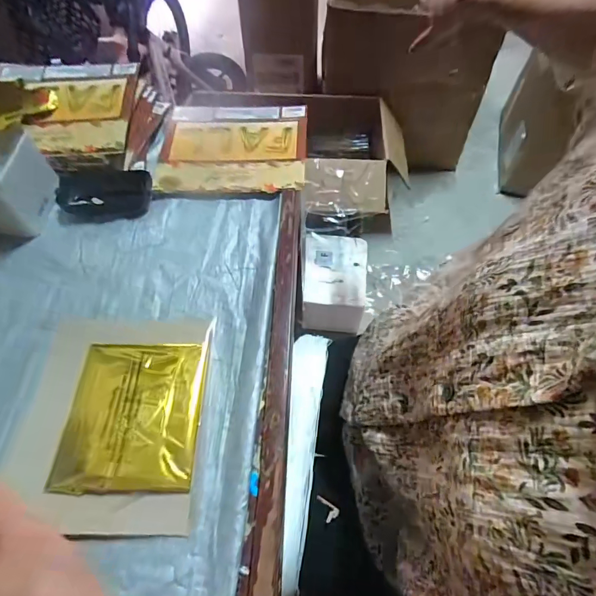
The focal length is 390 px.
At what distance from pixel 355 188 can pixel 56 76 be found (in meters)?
0.741

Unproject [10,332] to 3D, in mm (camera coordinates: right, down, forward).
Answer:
(-306, 37, 417)

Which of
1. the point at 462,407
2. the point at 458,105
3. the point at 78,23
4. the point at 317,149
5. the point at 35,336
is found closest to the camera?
the point at 462,407

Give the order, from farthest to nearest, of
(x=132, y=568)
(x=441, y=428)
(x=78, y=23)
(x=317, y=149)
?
(x=317, y=149)
(x=78, y=23)
(x=132, y=568)
(x=441, y=428)

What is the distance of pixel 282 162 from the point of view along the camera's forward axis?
506 millimetres

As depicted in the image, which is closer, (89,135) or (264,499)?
(264,499)

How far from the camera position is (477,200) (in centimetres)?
146.6

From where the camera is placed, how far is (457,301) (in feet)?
0.925

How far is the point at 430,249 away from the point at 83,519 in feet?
4.494

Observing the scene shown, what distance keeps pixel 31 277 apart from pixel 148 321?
0.512 ft

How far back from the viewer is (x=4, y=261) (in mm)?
460

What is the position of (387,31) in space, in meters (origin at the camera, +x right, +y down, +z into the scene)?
(0.268, -0.792, 1.167)

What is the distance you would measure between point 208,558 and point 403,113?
5.167ft

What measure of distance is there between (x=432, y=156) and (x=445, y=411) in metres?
1.761

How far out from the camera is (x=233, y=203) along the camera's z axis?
1.615 feet

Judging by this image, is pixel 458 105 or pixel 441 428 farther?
pixel 458 105

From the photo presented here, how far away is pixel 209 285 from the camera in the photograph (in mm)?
439

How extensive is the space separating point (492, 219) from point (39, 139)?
143.8 cm

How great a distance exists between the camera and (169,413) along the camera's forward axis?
14.21 inches

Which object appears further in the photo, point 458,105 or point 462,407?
point 458,105

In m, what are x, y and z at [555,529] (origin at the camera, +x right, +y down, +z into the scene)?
(0.113, 0.102, 0.172)

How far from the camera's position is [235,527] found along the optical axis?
1.039 ft

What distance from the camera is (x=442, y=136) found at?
168.2cm
